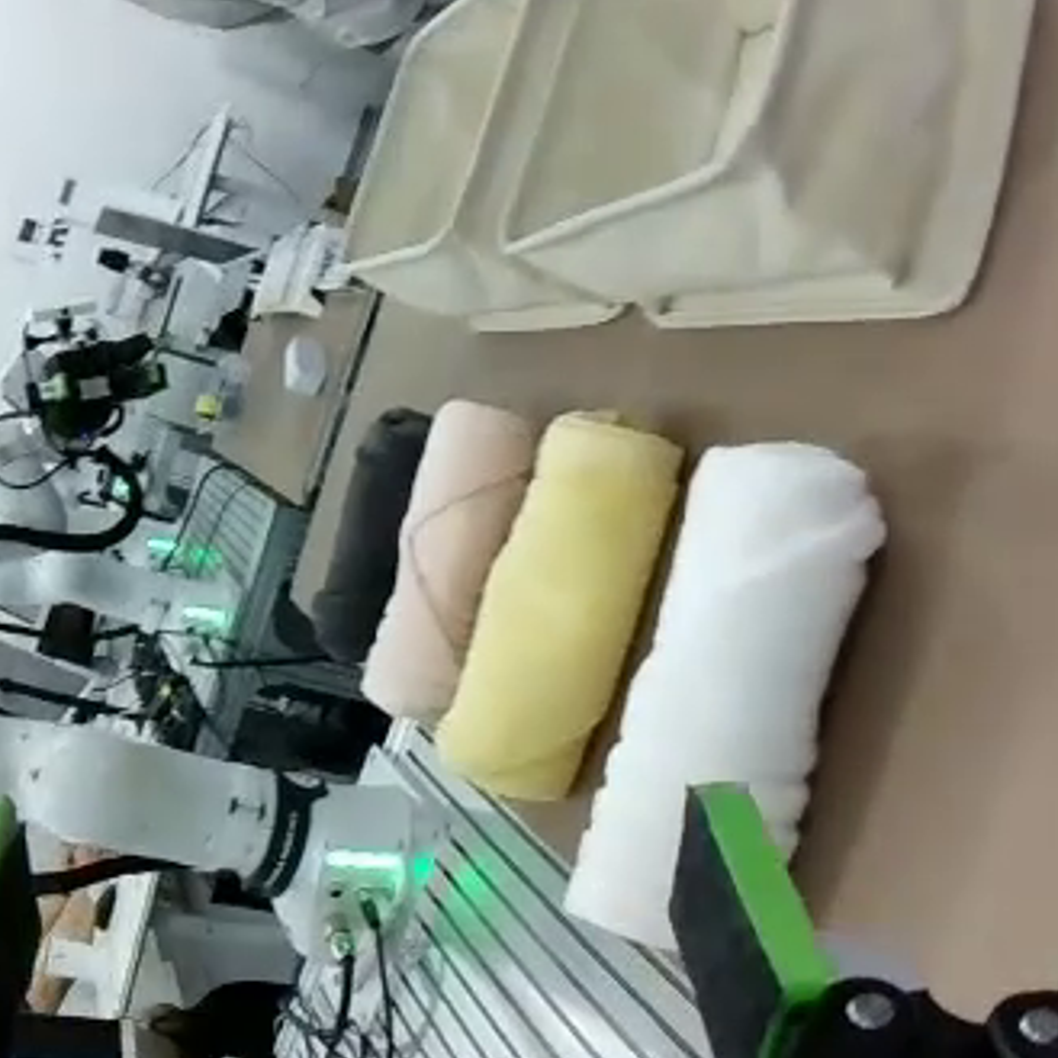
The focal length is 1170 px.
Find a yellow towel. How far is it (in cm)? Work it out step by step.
Location: (564, 596)
Edges: (500, 791), (621, 428)
Apparent size = √((621 − 500)² + (791 − 428)²) = 383 px
True size ≈ 20.7 cm
Distance from the camera = focal length × true size / apparent size = 1170 × 20.7 / 383 = 63.2 cm
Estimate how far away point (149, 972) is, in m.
2.286
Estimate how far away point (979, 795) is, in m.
0.384
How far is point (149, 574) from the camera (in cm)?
226.0
